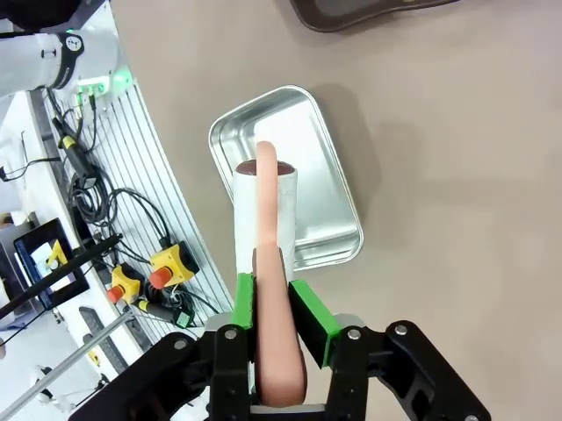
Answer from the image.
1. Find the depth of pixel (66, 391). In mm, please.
1092 mm
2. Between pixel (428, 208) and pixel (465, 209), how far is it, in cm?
4.4 cm
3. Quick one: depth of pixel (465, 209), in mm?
308 mm
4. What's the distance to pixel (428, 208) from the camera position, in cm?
32.5 cm
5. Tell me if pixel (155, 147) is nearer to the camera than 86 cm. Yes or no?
Yes
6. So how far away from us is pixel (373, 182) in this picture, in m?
0.338 m
